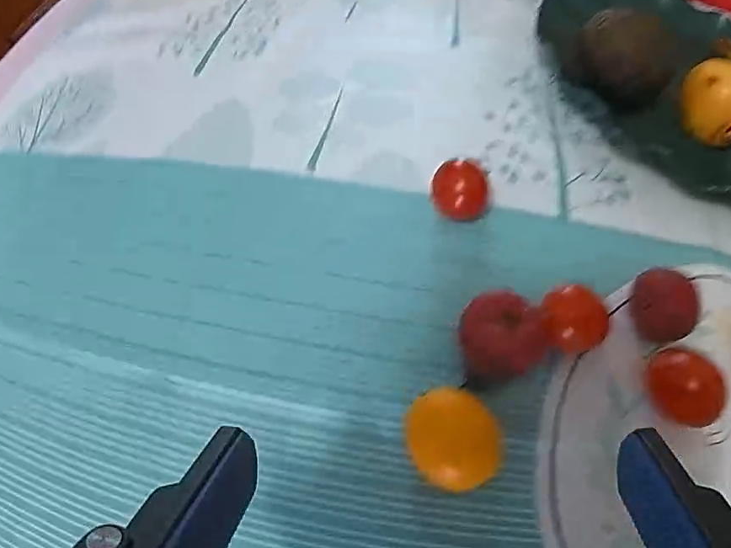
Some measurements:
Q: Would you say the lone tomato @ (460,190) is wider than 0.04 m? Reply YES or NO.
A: NO.
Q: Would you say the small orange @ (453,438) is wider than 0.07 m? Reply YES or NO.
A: NO.
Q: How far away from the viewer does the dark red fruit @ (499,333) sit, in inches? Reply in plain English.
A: The z-distance from the camera to the dark red fruit @ (499,333) is 7.3 in.
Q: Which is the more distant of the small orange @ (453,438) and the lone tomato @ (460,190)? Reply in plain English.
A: Between the small orange @ (453,438) and the lone tomato @ (460,190), the object deeper in the scene is the lone tomato.
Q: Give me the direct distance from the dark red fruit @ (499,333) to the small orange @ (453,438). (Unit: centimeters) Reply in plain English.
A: distance from the dark red fruit @ (499,333) to the small orange @ (453,438) is roughly 4.3 cm
